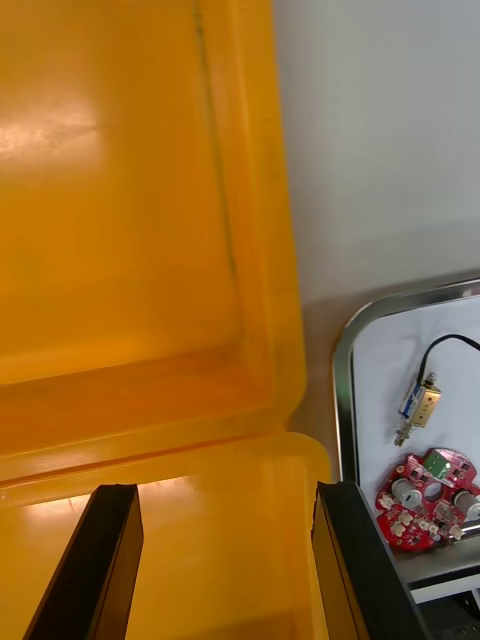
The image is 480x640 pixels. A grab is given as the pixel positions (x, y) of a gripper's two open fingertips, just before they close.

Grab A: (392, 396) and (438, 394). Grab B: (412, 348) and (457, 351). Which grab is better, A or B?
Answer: A

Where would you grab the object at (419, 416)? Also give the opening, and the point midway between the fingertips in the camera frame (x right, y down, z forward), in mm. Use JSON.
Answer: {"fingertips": [[375, 414], [439, 414]], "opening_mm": 51, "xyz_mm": [130, 76, 286]}

